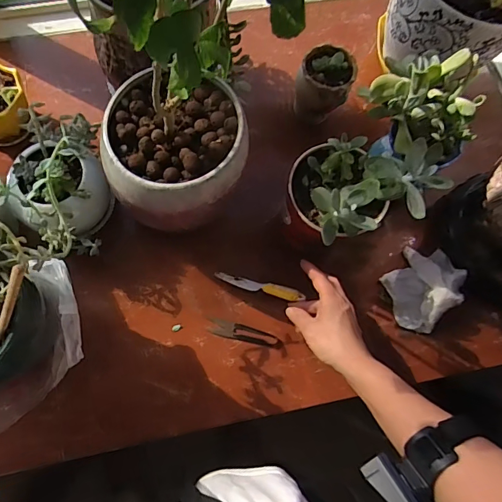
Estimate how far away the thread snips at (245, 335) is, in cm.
59.5
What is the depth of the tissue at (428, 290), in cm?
59.9
